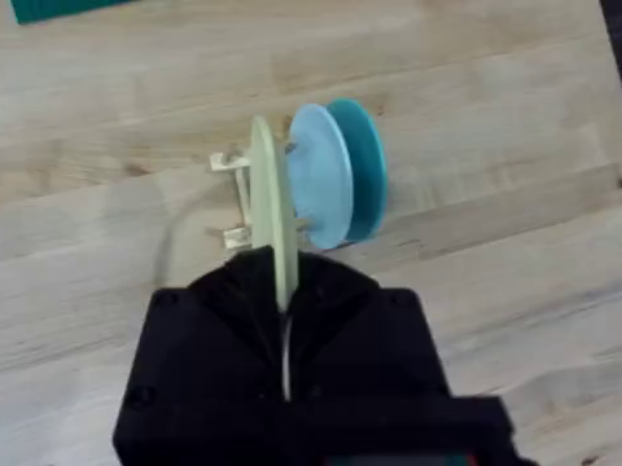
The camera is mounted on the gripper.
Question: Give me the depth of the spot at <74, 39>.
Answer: Approximately 39.9 cm.

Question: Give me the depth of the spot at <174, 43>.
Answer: Somewhere near 41.9 cm.

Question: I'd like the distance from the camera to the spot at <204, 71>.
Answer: It's about 42.4 cm away.

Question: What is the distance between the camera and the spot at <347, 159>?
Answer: 32.3 cm from the camera.

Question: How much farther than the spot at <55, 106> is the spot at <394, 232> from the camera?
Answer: 6.5 cm, approximately.

